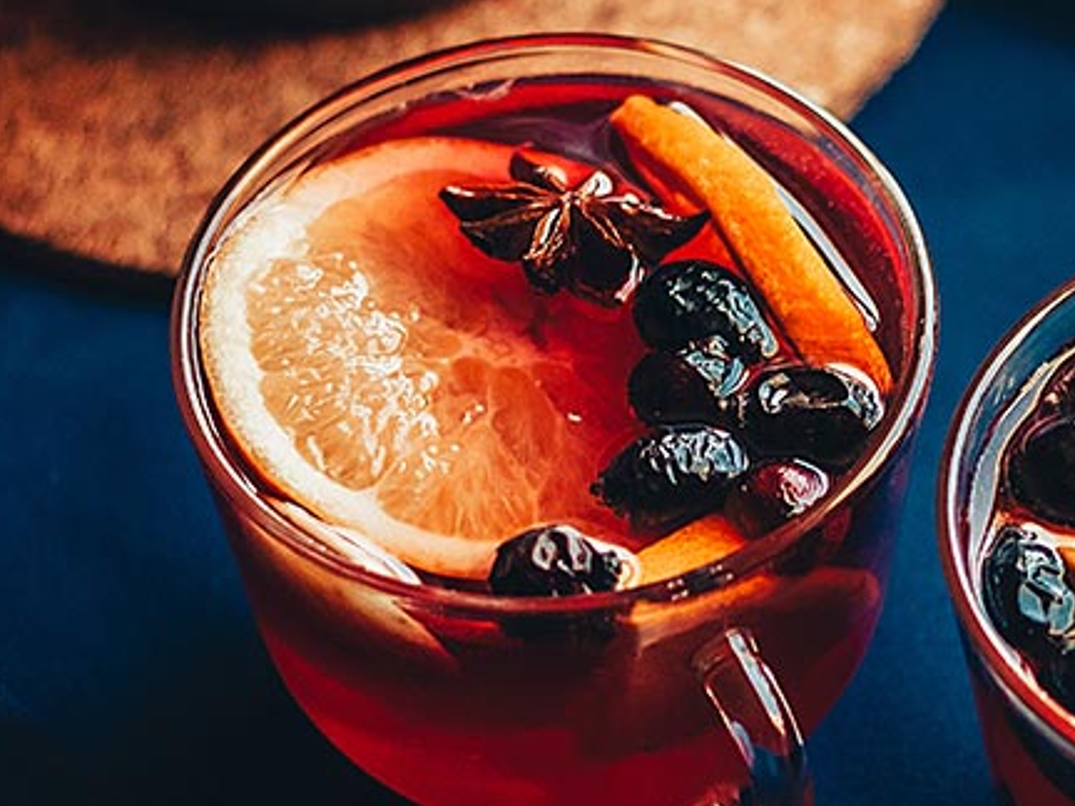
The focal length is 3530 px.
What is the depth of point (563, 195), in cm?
46.1
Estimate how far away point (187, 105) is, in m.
0.555
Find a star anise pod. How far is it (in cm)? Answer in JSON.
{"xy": [568, 227], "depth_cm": 45.4}
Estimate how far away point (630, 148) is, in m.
0.470
